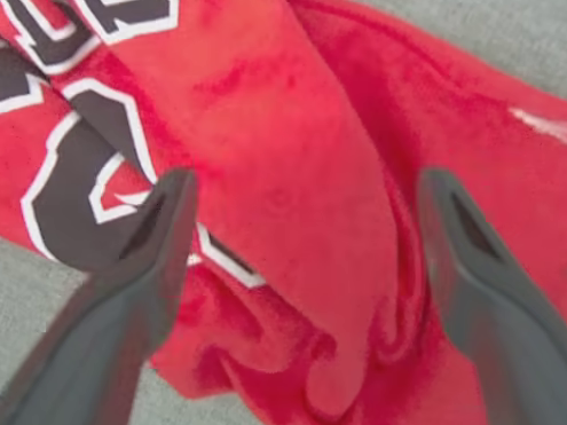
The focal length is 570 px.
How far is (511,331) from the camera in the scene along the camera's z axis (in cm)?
7.6

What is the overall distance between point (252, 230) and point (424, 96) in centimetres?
6.4

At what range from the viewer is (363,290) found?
158 mm

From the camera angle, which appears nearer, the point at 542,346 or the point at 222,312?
the point at 542,346

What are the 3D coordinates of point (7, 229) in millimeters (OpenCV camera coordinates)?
(-79, 5, 163)

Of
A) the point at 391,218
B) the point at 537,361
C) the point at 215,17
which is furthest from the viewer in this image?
the point at 391,218

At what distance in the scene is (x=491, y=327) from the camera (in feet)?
0.259

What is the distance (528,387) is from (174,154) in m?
0.102

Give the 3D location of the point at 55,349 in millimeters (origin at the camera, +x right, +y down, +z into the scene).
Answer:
(-29, 17, 73)

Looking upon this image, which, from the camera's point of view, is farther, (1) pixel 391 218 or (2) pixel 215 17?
(1) pixel 391 218

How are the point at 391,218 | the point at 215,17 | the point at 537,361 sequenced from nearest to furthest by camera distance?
the point at 537,361 < the point at 215,17 < the point at 391,218

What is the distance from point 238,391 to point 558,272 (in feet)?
0.345

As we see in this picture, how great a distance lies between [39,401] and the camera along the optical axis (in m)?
0.067

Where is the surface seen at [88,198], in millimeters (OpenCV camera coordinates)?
(-53, -4, 155)

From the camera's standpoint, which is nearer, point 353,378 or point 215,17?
point 215,17

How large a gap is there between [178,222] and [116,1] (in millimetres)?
69

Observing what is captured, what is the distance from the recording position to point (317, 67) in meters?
0.140

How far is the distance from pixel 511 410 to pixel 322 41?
116 millimetres

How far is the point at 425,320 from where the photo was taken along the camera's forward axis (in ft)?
0.556

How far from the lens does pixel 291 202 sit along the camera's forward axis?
14.7 cm

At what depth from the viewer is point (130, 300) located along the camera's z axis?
8.1 cm

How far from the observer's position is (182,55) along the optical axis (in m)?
0.136

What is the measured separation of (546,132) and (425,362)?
78 millimetres
